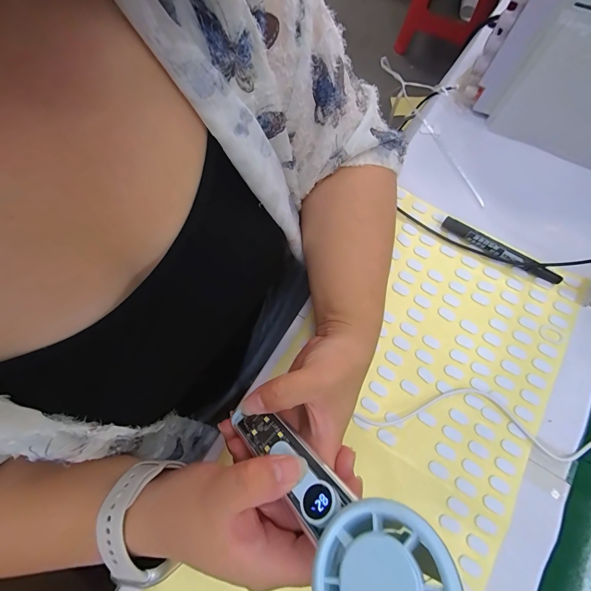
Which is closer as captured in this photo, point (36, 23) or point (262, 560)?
point (36, 23)

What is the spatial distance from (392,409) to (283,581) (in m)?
0.169

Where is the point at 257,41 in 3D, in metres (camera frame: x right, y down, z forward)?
(-0.022, -0.146, 0.180)

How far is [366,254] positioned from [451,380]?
6.05 inches

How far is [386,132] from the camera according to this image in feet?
0.953

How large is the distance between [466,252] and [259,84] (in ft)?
0.905

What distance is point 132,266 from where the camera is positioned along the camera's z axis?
0.194 m

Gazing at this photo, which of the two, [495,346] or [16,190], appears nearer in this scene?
[16,190]

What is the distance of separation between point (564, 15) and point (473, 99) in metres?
0.118

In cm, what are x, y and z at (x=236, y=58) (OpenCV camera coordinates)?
(-3.3, -13.3, 17.6)

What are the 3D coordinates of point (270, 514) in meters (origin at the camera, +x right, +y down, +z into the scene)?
(-0.014, 0.127, 0.182)

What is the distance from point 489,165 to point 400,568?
0.433 m

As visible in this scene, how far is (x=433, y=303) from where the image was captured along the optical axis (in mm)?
331

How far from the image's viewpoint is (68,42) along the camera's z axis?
0.456 feet

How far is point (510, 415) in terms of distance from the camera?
29.6 centimetres

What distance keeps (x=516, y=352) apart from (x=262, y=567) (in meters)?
0.296

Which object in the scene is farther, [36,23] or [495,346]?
[495,346]

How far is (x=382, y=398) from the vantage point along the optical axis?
0.299m

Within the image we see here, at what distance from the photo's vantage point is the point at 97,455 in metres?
0.240

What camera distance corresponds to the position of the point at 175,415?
32.5 cm

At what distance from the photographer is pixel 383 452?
0.284 meters

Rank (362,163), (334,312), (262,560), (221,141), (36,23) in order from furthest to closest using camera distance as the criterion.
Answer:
(362,163) > (334,312) > (221,141) > (262,560) > (36,23)

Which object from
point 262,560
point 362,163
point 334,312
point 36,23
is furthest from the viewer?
point 362,163
